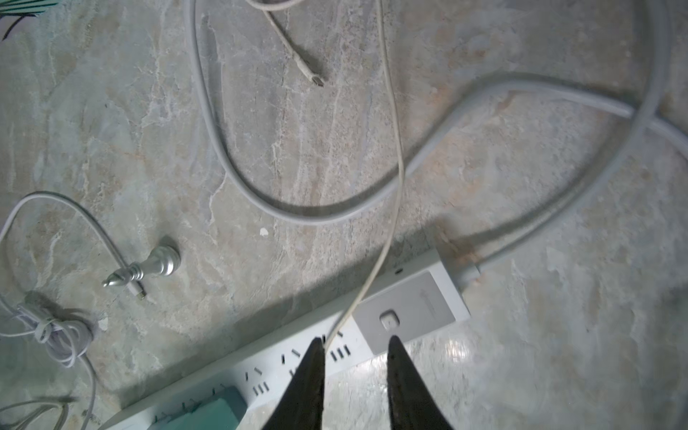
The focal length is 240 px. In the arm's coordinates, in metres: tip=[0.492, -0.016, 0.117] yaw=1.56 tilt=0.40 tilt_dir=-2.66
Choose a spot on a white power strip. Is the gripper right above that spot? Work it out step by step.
White power strip: pixel (412, 303)
Going straight down, the gripper lands at: (376, 265)
Offset right in the picture ≈ 0.028 m
Offset up in the picture ≈ -0.019 m
Picture right, in the arm's axes = (cos(yaw), sin(yaw)) = (cos(1.56), sin(1.56)) = (0.011, 1.000)
Picture up, in the arm's axes = (-sin(yaw), cos(yaw)) = (-1.000, 0.011)
Move = offset right · picture right + offset up · picture up = 0.028 · (0.011, 1.000) + (-0.019) · (-1.000, 0.011) = (0.019, 0.028) m
Goal = tip + move = (0.492, -0.016) + (0.019, 0.028) = (0.511, 0.012) m
Distance to move = √(0.019² + 0.028²) = 0.034 m
Lined up (within 0.02 m)? 0.034 ≥ 0.02, so no
